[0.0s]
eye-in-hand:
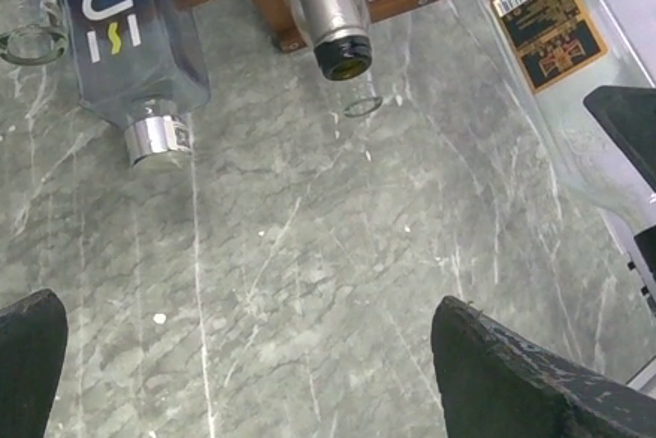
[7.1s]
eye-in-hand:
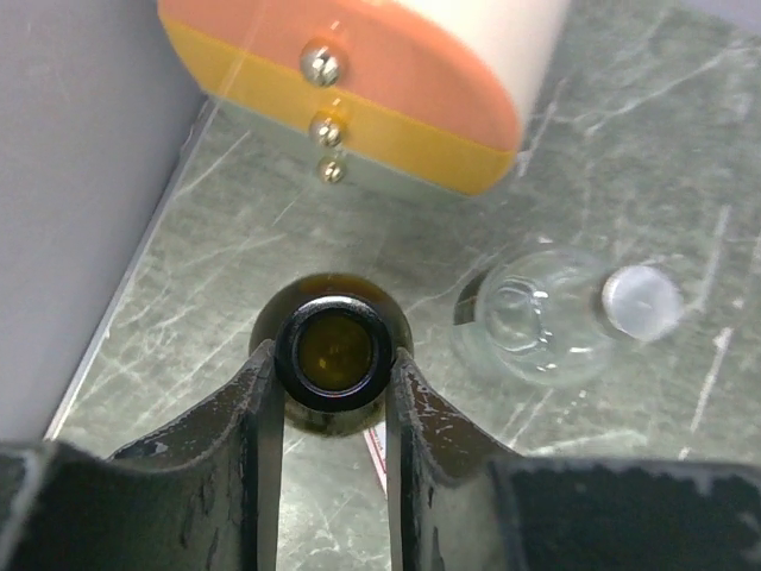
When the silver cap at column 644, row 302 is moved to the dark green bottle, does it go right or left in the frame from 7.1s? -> left
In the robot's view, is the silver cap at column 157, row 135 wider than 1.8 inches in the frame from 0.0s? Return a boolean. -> false
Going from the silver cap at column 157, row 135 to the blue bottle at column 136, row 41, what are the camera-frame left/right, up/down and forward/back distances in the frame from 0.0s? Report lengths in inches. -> left 0.4, then up 1.9, then back 0.3
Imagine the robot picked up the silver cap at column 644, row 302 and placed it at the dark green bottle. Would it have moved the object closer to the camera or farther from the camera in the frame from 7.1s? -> closer
